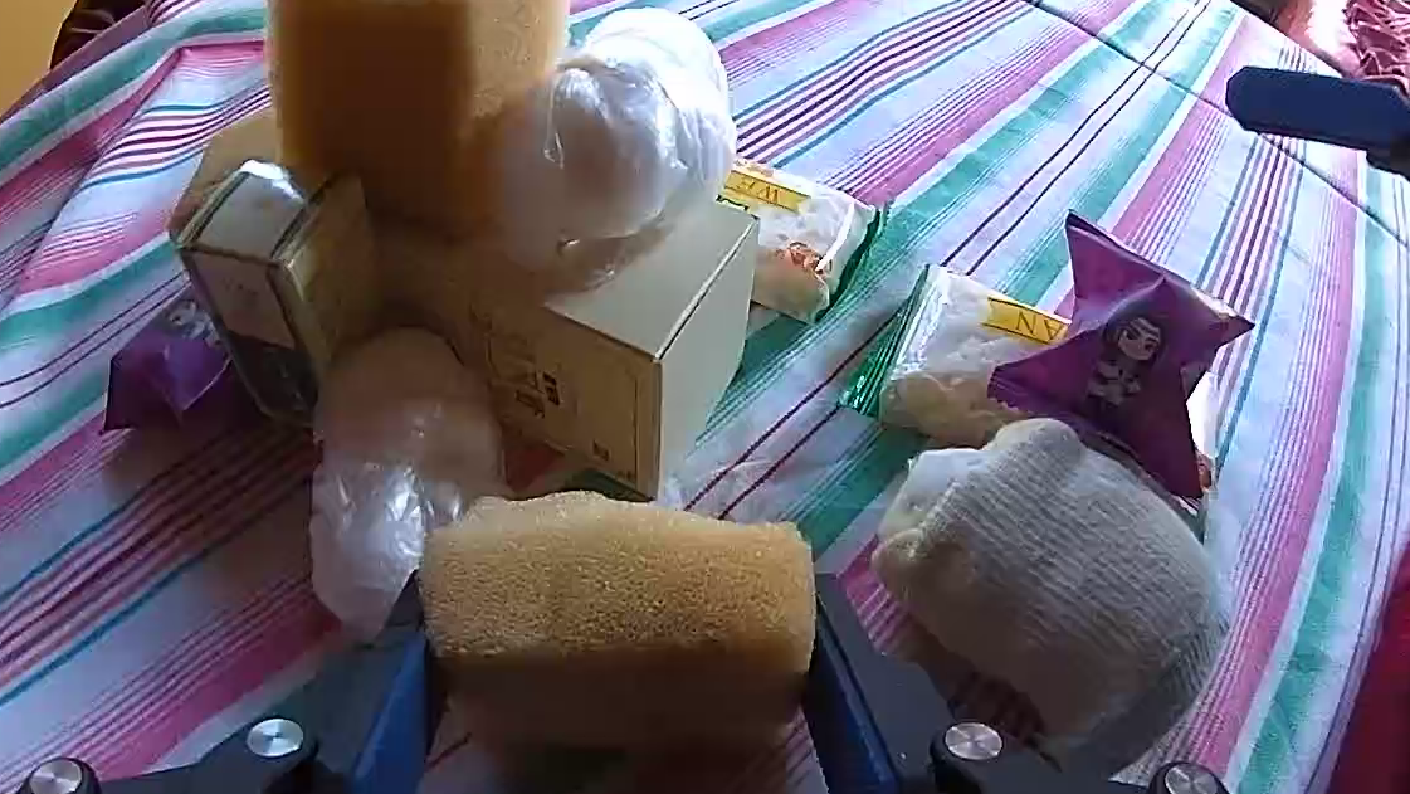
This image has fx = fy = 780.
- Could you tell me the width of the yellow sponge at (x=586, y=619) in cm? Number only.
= 5.3
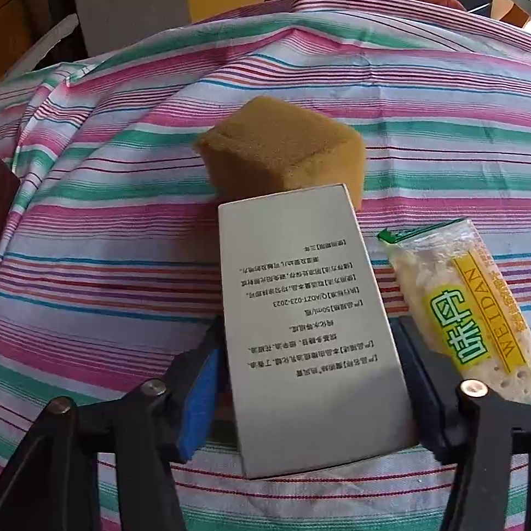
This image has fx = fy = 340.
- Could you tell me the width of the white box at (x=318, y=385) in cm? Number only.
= 4.8
